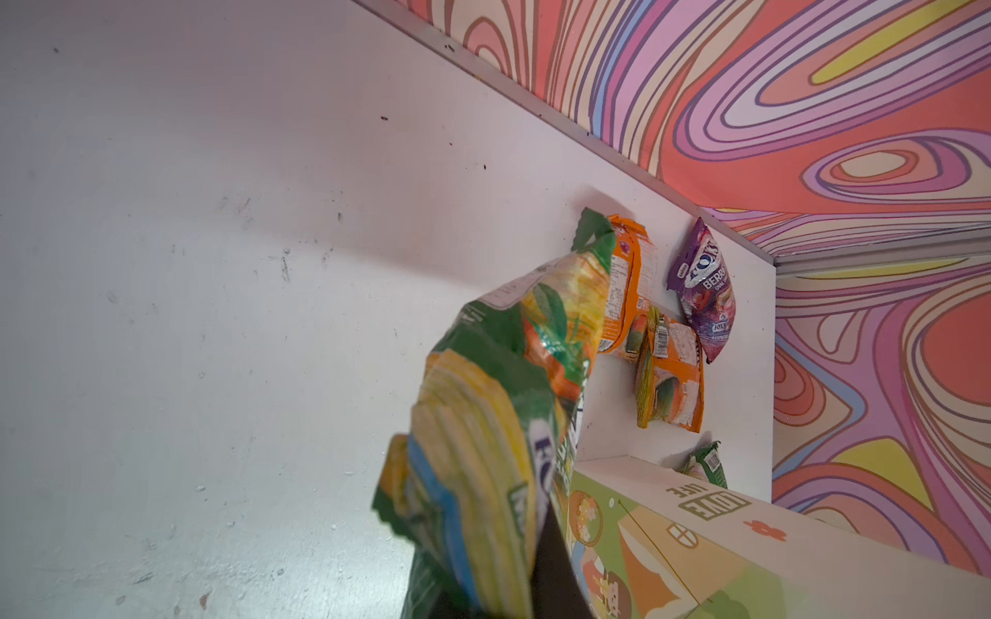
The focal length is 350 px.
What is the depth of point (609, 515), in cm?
31.1
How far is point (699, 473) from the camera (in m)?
0.466
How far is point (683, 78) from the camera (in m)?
0.356
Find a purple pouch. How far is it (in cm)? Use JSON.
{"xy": [697, 276], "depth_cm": 48.6}
